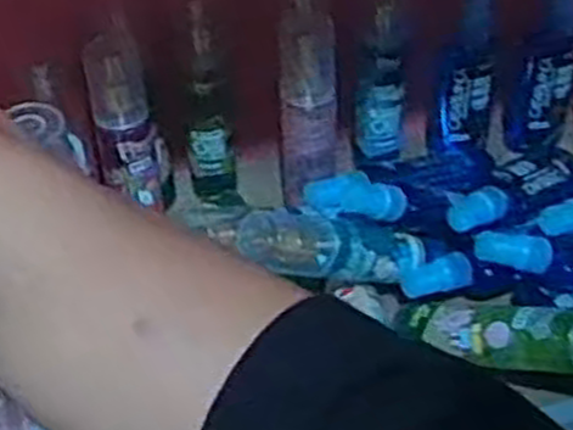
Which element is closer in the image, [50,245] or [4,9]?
[50,245]

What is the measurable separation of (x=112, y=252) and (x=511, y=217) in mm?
411

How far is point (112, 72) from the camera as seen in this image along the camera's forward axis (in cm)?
58.0

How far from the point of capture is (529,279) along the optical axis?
2.005 ft

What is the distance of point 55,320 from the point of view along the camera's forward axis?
10.00 inches

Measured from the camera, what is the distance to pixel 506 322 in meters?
0.544

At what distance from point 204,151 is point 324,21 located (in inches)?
5.74

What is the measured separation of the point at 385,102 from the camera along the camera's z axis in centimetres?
67.8

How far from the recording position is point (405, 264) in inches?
23.87

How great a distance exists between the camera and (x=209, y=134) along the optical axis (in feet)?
2.226

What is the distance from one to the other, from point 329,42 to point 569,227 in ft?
0.610

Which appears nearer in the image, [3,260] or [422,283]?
[3,260]

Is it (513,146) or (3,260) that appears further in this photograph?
(513,146)

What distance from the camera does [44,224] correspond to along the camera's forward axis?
256mm

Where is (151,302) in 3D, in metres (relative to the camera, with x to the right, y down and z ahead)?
(-0.036, 0.023, 0.257)

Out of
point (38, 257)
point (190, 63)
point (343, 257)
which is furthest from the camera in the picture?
point (190, 63)

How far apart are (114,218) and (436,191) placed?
38.7 cm

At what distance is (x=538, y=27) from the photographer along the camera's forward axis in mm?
678

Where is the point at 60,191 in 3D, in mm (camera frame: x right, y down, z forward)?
(-62, -6, 265)

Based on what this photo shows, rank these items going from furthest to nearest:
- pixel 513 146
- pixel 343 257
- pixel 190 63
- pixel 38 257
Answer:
pixel 513 146 → pixel 190 63 → pixel 343 257 → pixel 38 257

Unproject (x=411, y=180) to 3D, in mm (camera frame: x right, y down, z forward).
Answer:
(83, -23, 649)

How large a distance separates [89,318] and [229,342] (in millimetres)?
38

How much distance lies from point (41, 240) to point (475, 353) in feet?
1.166
